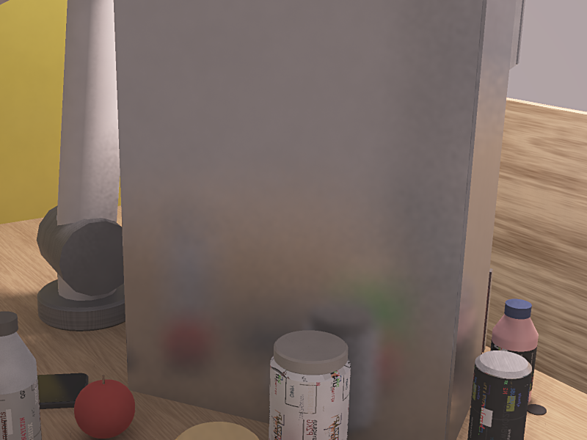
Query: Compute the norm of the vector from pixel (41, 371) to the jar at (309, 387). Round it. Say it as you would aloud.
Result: Forty-one centimetres
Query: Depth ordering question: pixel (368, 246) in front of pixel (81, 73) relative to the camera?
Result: Yes
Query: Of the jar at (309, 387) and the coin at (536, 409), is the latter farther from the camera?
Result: Yes
